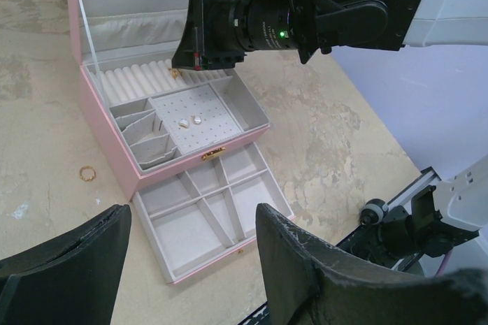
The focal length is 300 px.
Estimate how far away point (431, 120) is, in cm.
68.1
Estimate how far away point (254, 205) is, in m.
0.48
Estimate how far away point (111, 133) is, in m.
0.37
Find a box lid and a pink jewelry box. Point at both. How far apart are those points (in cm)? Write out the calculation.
Box lid: pixel (136, 17), depth ≈ 39.6 cm
Pink jewelry box: pixel (169, 120), depth ≈ 40.2 cm
Gap across the image ≈ 14.2 cm
Depth gap = 40.2 − 39.6 = 0.6 cm
Distance = √(gap across the image² + depth gap²) = √(14.2² + 0.6²) = 14.2 cm
